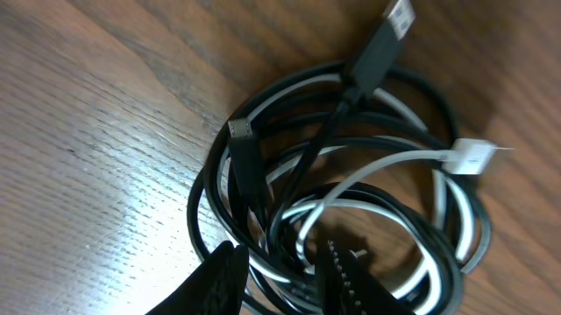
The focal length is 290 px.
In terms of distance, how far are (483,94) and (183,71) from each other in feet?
0.42

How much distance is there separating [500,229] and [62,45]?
21.6cm

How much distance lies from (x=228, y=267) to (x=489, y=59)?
13.4 cm

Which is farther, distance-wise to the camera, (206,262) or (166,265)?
(166,265)

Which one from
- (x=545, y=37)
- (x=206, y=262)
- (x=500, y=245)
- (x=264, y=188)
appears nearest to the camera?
(x=206, y=262)

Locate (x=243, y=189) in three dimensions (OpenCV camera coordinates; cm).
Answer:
(-1.3, 1.1, 9.8)

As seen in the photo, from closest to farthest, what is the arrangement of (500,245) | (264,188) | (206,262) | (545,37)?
(206,262) → (264,188) → (545,37) → (500,245)

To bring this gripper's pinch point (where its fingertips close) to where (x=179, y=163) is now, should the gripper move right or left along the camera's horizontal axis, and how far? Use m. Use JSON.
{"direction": "left", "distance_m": 0.043}

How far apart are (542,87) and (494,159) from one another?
0.04 m

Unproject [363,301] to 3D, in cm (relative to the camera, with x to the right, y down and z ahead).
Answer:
(1.8, 3.2, 6.2)

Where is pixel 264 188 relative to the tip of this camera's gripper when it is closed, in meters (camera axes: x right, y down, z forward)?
(-0.005, -0.023, 0.004)

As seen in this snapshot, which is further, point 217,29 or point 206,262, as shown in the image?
point 217,29

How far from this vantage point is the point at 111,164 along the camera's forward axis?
4.60 inches

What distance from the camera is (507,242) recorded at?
0.502 ft

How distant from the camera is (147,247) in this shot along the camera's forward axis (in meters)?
0.13

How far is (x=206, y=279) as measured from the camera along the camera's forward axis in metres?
0.07

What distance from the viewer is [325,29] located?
11.0cm

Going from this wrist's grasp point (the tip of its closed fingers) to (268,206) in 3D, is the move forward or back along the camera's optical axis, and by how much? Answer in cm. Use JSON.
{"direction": "forward", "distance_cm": 1.9}

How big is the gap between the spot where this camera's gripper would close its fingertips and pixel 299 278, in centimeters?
3.1

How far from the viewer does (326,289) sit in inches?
3.43

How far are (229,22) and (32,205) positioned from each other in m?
0.11

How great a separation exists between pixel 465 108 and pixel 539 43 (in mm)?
40

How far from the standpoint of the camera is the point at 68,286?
13.2cm

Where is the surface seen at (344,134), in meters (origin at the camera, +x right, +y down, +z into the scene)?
(0.026, -0.010, 0.120)

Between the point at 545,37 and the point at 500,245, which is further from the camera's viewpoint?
the point at 500,245

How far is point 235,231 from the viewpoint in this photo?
113 mm

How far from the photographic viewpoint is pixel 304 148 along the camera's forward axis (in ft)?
0.37
